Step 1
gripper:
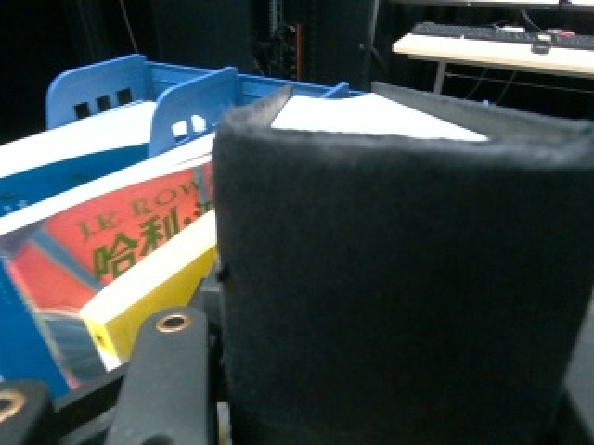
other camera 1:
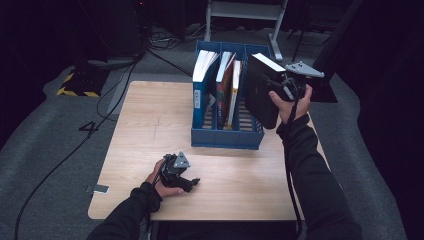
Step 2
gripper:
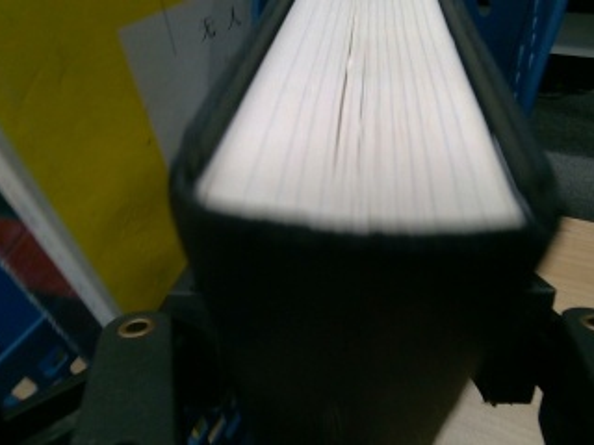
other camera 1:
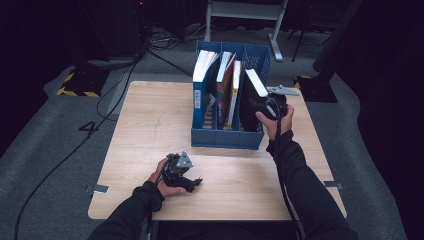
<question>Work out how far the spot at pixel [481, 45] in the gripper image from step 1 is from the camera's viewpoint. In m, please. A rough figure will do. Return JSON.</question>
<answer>{"result_m": 1.36}</answer>
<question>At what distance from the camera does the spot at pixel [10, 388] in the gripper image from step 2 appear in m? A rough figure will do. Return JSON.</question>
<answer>{"result_m": 0.18}</answer>
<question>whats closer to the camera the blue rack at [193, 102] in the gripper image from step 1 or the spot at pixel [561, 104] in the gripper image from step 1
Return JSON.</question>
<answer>{"result": "blue rack at [193, 102] in the gripper image from step 1"}</answer>
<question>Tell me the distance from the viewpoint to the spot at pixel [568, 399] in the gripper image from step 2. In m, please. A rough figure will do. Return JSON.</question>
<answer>{"result_m": 0.06}</answer>
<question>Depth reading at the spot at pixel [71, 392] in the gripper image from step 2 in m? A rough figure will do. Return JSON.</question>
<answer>{"result_m": 0.07}</answer>
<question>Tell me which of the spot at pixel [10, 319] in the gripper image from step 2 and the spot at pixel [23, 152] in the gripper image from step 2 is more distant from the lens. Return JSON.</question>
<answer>{"result": "spot at pixel [10, 319] in the gripper image from step 2"}</answer>
